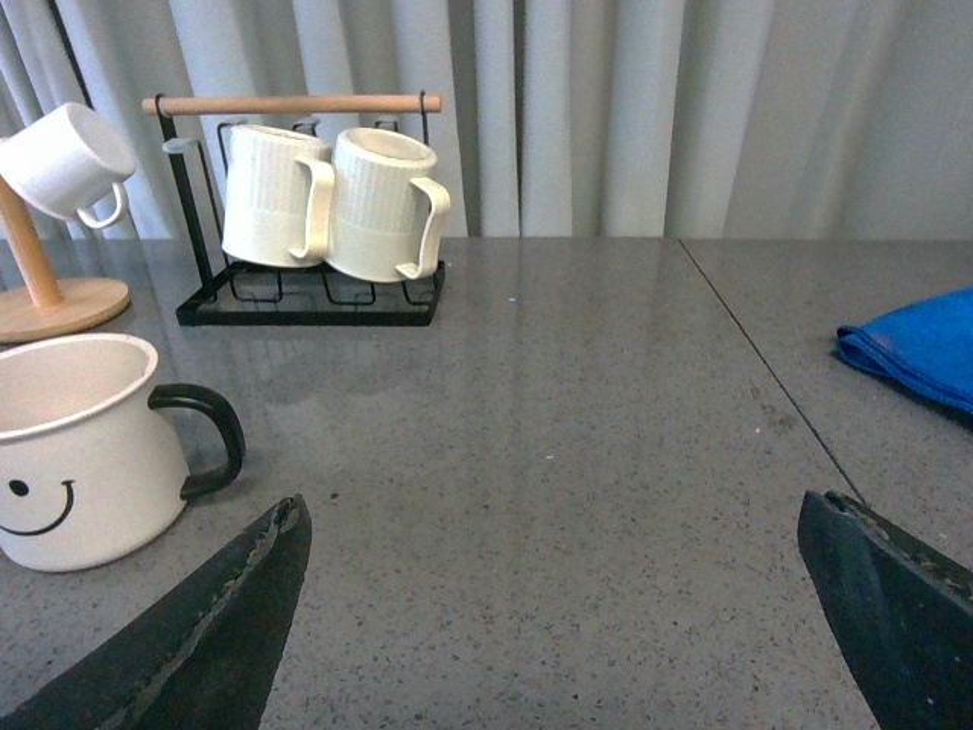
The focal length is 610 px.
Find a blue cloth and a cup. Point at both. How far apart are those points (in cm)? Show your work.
Blue cloth: pixel (920, 350), depth ≈ 42.9 cm
Cup: pixel (84, 447), depth ≈ 26.2 cm
Gap in the image plane ≈ 48.9 cm
Depth gap = 42.9 - 26.2 = 16.7 cm
Distance = √(gap in the image plane² + depth gap²) = √(48.9² + 16.7²) = 51.7 cm
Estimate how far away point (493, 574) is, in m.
0.288
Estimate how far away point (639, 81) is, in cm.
65.7
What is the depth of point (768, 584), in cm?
28.1
